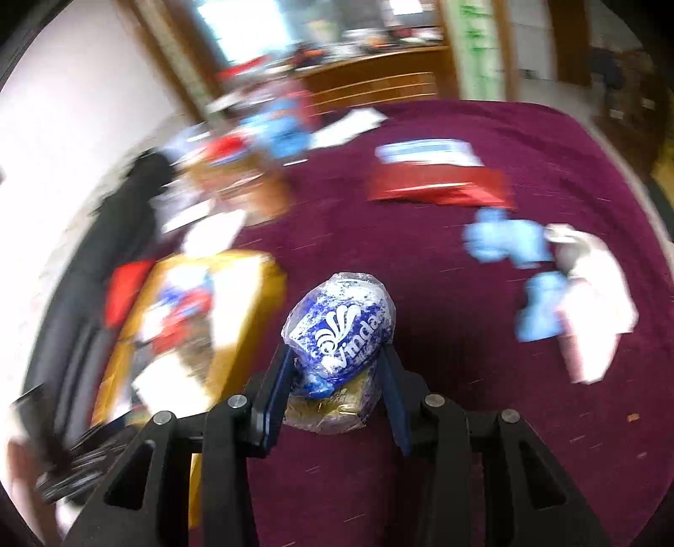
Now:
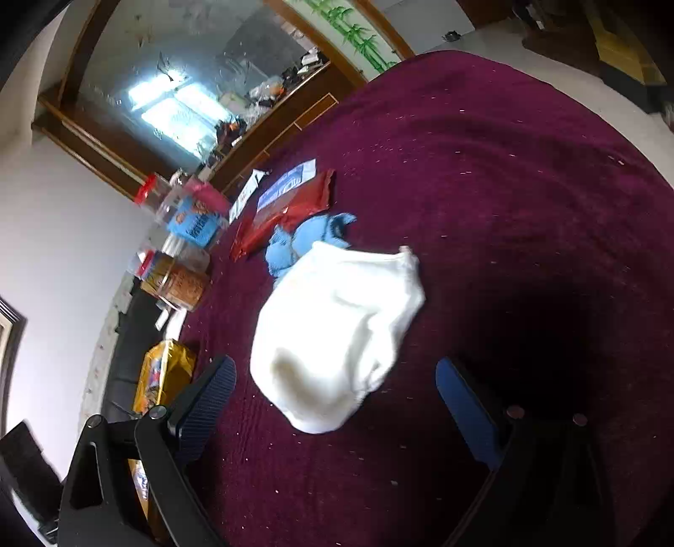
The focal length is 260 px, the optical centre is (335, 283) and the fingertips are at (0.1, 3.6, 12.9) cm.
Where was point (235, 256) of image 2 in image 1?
[374, 196]
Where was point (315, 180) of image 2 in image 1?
[488, 173]
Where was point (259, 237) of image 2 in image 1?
[417, 192]
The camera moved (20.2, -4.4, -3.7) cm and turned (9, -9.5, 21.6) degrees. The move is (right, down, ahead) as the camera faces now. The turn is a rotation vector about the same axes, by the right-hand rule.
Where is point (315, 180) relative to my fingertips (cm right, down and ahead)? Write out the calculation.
In image 1: (488, 173)
Lens distortion: too large to triangulate
Depth ≈ 29.7 cm
Right of the camera ≈ -2.5 cm
Down from the camera ≈ -12.5 cm
Offset = (right, down, depth) - fingertips = (-2.5, -12.5, 29.7) - (0.1, 3.6, 12.9) = (-2.6, -16.1, 16.8) cm
Between the fingers? no
